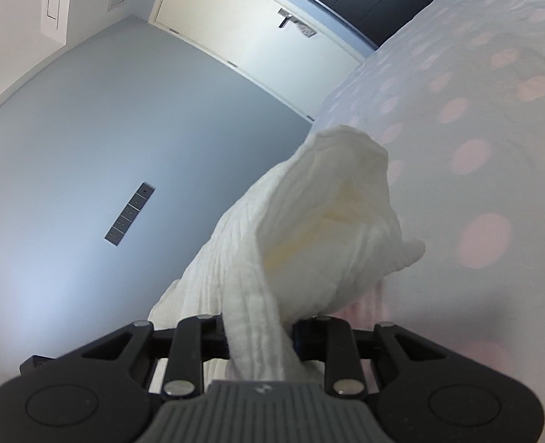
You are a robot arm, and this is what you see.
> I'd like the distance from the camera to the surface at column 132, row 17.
1.91 m
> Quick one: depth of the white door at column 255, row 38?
1.96 m
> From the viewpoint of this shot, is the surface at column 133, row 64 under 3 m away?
yep
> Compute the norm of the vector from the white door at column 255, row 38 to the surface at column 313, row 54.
0.48 m
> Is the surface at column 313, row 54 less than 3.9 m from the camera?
yep
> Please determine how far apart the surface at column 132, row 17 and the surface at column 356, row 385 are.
2.98 m
